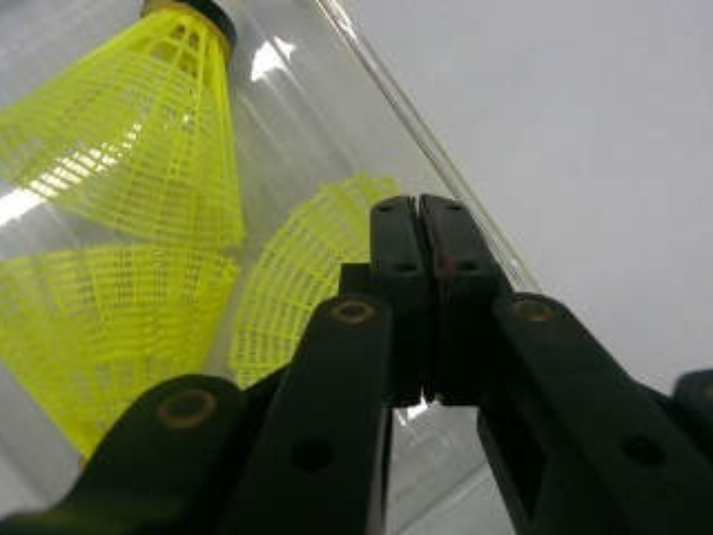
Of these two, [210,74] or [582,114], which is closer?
[210,74]

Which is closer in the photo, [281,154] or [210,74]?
[210,74]

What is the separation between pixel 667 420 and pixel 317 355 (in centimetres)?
4.5

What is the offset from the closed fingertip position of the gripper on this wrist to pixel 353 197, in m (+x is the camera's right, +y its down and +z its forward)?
(-0.013, -0.020, 0.062)

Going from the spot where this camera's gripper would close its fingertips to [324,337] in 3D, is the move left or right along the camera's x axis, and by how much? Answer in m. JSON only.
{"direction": "left", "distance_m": 0.017}

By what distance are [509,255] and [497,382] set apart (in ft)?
0.353

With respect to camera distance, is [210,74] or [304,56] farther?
[304,56]

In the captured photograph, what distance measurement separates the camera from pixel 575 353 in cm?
6.7

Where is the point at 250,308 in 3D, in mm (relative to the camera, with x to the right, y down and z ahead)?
(-35, 14, 165)

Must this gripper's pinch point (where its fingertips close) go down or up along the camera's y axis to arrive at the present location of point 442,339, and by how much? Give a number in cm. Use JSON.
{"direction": "down", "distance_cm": 1.8}

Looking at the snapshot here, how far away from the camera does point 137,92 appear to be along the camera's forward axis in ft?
0.454

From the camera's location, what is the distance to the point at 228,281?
158 millimetres

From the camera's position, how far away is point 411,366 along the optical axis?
89 mm

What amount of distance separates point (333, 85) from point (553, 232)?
0.098 metres

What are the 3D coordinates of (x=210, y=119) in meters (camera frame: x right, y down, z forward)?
(-0.042, -0.043, 0.144)

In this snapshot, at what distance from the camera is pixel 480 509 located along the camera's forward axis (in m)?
0.177

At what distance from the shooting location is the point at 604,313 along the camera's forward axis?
180 mm

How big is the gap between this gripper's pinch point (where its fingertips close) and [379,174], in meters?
0.072

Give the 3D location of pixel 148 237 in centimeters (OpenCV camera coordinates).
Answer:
(-6.2, -0.9, 15.0)

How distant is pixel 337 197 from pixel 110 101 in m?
0.072

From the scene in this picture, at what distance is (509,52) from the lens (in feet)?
0.579

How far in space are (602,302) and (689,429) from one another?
0.438 ft

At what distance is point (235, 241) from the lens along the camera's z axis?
0.161m

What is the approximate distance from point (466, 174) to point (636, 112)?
74mm

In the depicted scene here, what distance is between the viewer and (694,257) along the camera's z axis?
18.3 cm
